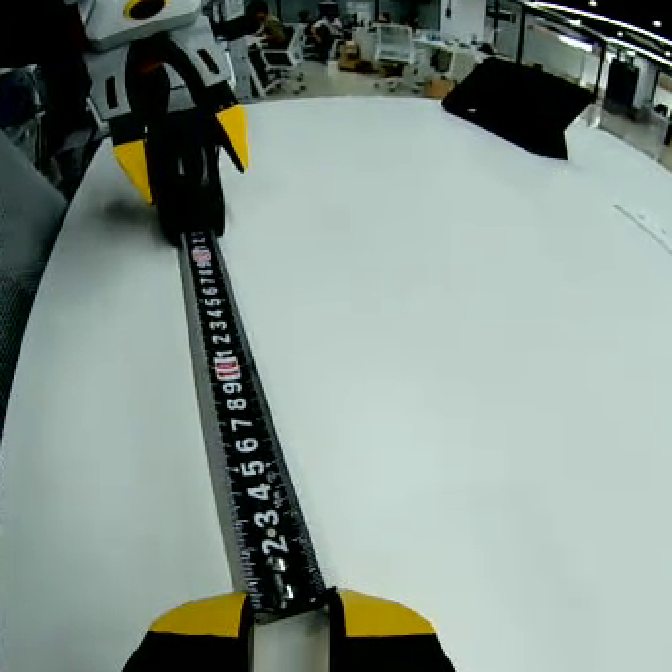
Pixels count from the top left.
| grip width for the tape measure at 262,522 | 0.026 meters |
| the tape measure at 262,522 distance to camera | 0.134 meters |
